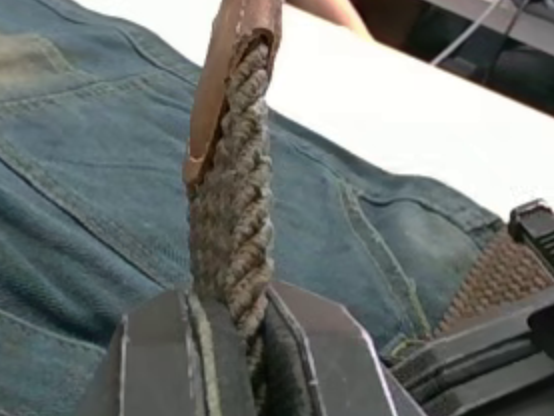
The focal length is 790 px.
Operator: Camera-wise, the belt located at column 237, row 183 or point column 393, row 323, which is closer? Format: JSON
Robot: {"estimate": "belt located at column 237, row 183"}
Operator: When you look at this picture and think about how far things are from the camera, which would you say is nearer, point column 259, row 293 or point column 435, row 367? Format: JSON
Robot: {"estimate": "point column 259, row 293"}
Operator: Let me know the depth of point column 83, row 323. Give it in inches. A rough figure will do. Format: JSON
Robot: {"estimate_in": 9}
